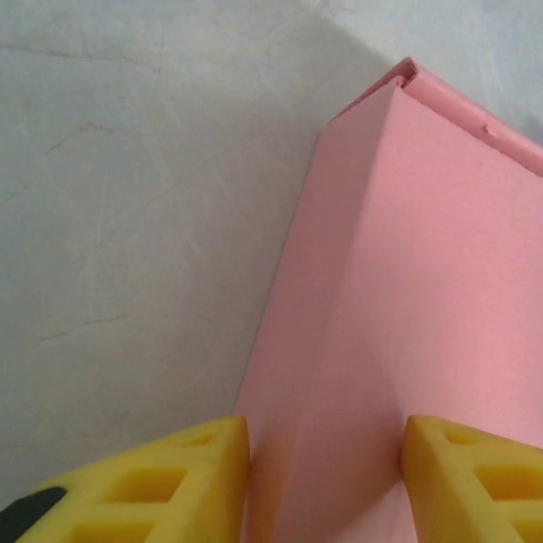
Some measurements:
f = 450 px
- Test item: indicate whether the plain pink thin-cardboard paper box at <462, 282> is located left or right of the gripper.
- right
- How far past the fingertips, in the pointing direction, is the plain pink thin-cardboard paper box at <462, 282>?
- 2.2 cm
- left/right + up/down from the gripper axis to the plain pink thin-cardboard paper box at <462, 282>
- right: 3.1 cm, up: 2.6 cm
